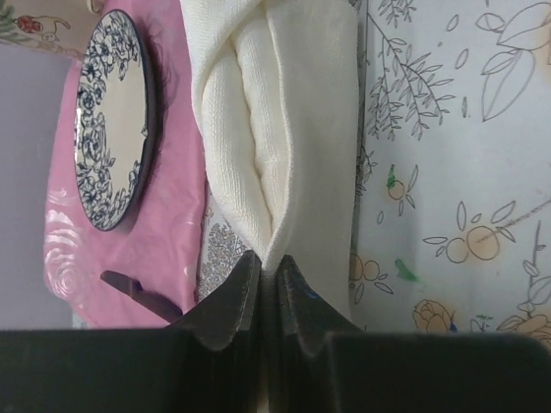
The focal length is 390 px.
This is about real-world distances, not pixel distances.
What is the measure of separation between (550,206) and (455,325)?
2.20 inches

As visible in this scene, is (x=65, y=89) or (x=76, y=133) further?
(x=65, y=89)

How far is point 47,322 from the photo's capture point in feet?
1.913

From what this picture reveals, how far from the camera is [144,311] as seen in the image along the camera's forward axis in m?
0.359

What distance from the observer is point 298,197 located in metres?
0.140

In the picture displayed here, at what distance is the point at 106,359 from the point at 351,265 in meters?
0.165

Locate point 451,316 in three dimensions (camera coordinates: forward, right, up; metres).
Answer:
(0.151, 0.069, -0.043)

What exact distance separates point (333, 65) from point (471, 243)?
90mm

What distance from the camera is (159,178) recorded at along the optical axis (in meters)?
0.321

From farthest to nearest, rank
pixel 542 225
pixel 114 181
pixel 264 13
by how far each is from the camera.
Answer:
pixel 114 181 > pixel 264 13 > pixel 542 225

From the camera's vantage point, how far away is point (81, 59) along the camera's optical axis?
48.3 centimetres

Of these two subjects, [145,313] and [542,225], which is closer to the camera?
[542,225]

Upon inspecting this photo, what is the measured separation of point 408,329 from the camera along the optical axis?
16.4cm

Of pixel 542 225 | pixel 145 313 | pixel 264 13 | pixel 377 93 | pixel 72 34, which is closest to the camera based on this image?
pixel 542 225

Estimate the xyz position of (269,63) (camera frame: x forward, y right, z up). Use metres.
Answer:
(0.145, -0.002, 0.054)

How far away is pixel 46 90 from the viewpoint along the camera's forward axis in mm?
549

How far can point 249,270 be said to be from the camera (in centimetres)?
11.9

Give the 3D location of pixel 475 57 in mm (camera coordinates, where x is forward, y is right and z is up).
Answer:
(146, 76, 56)

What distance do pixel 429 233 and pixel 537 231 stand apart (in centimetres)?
3.8

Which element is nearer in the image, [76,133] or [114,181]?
[114,181]

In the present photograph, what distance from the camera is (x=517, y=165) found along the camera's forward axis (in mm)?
135

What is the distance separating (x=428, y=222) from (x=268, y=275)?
0.248 feet
